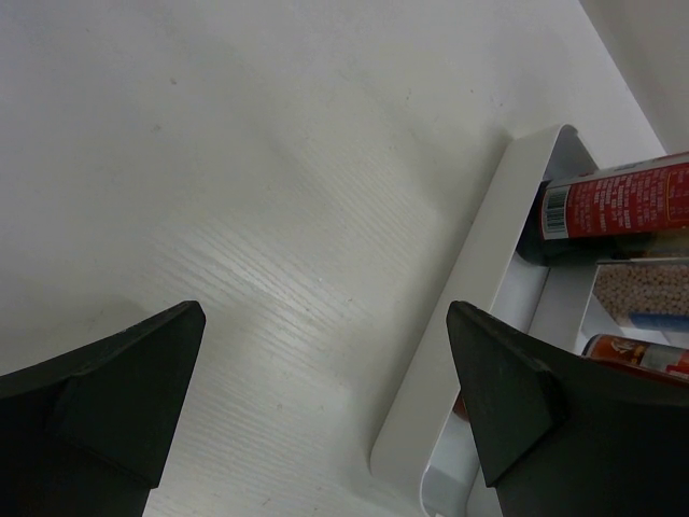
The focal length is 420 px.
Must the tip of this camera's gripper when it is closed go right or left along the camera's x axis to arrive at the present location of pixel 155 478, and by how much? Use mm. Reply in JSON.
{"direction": "left", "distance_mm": 45}

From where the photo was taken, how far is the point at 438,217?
0.277 meters

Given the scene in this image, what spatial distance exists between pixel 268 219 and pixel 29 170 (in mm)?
100

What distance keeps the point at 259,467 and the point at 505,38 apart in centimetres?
34.7

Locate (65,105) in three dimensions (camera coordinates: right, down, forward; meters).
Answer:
(-0.110, -0.065, 0.168)

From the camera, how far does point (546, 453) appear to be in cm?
8.0

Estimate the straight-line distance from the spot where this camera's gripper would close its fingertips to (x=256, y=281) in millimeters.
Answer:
69

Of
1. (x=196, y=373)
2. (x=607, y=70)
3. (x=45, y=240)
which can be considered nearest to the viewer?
(x=45, y=240)

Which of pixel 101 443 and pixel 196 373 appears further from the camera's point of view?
pixel 196 373

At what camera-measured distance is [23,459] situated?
0.221ft

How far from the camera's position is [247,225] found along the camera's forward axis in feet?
0.678

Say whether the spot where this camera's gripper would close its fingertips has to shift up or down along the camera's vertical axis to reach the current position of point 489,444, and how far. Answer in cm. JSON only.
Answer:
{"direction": "down", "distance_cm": 3.1}

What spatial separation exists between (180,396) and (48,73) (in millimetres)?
139

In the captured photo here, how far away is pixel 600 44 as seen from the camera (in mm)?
406

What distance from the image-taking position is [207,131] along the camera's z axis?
19.8 centimetres

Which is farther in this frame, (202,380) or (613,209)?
(613,209)

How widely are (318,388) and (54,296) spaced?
5.09 inches

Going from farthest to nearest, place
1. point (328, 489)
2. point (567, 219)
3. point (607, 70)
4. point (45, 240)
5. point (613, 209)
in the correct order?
point (607, 70) → point (567, 219) → point (613, 209) → point (328, 489) → point (45, 240)

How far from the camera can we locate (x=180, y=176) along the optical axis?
191 millimetres

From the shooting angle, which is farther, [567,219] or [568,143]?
[568,143]

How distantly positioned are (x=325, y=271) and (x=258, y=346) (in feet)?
0.175

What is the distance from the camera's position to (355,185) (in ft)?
0.796

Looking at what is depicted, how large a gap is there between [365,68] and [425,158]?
68 mm

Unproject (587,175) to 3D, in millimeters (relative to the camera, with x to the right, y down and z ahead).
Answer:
(168, -60, 278)

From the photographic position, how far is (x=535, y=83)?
0.345 meters

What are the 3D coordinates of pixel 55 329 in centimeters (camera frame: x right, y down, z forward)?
(-11.0, 2.5, 16.3)

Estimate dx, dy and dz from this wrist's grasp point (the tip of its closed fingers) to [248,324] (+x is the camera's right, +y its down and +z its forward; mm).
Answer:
(-38, 13, 55)
